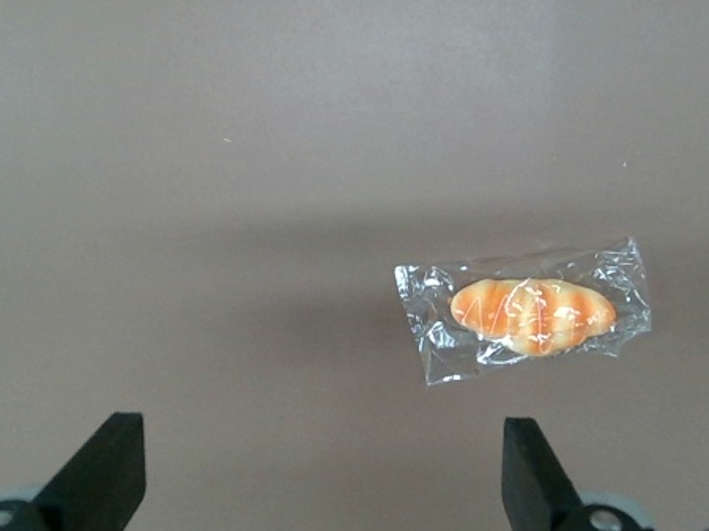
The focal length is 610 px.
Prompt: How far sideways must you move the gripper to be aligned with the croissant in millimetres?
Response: 156 to the right

